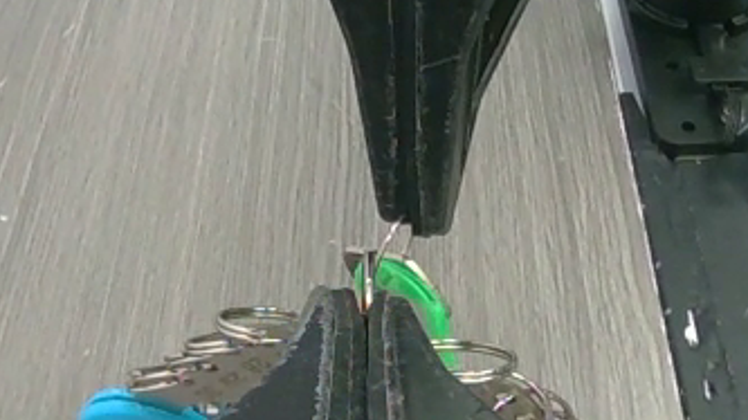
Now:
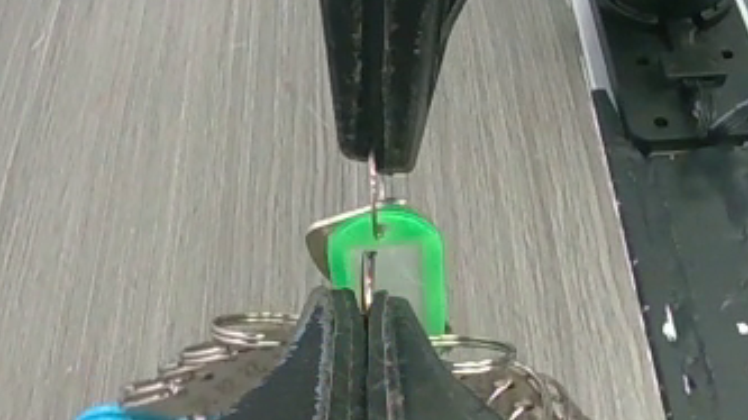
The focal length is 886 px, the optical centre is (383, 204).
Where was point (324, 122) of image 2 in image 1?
[349, 118]
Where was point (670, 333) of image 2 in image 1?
[692, 338]
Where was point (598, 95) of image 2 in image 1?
[625, 98]
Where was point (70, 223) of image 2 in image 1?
[93, 208]
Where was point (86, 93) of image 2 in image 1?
[114, 81]
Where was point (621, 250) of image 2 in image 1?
[643, 253]
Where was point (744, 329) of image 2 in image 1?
out of view
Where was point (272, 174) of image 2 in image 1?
[295, 166]
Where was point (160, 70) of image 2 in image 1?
[188, 61]
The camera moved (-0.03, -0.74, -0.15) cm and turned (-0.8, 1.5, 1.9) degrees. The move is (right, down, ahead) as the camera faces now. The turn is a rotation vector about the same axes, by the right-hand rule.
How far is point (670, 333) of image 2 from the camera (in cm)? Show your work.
In image 1: (692, 338)
Lens distortion: small
Corrected for the turn = (692, 338) rotated by (0.8, -1.5, -1.9) degrees = (670, 314)
Disparity in y = 314 − 333 = -19 px
Pixels from centre = 314 − 204 = 110 px
Depth = (focal length × move down − pixels from centre × move ahead) / disparity = (886 × (-0.74) − 110 × (-0.15)) / (-19) = (-655.64 − (-16.5)) / (-19) = -639.14 / (-19) = 33.6 cm
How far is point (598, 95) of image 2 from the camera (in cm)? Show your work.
In image 1: (625, 98)
Lens distortion: small
Corrected for the turn = (625, 98) rotated by (0.8, -1.5, -1.9) degrees = (597, 79)
Disparity in y = 79 − 95 = -16 px
Pixels from centre = 79 − 204 = -125 px
Depth = (focal length × move down − pixels from centre × move ahead) / disparity = (886 × (-0.74) − (-125) × (-0.15)) / (-16) = (-655.64 − 18.75) / (-16) = -674.39 / (-16) = 42.1 cm
